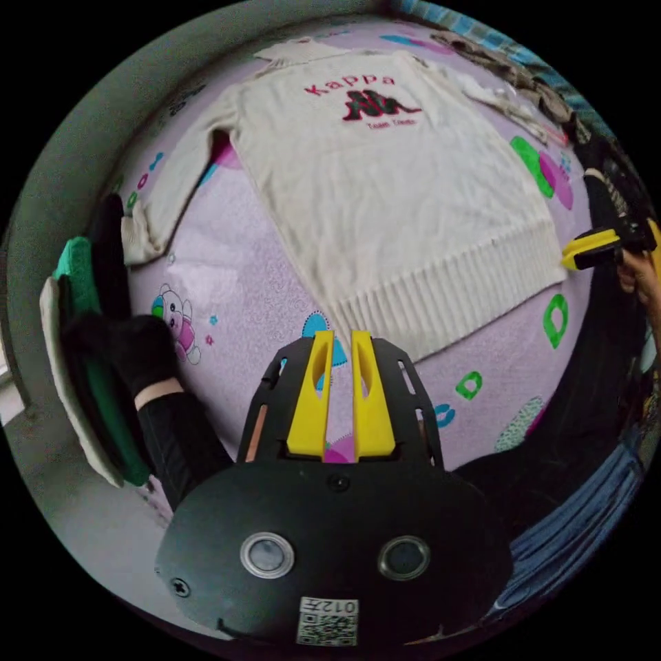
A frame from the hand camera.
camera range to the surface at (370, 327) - 171 mm.
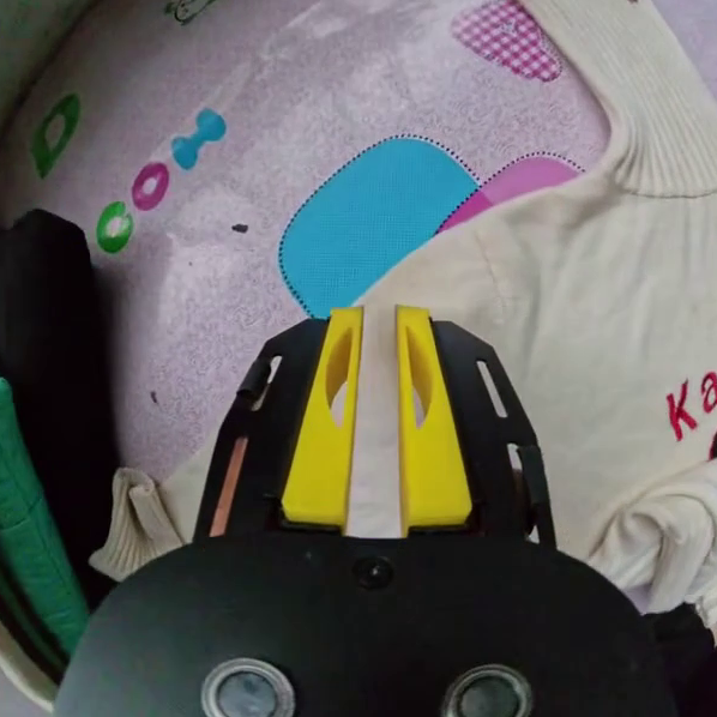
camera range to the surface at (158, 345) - 202 mm.
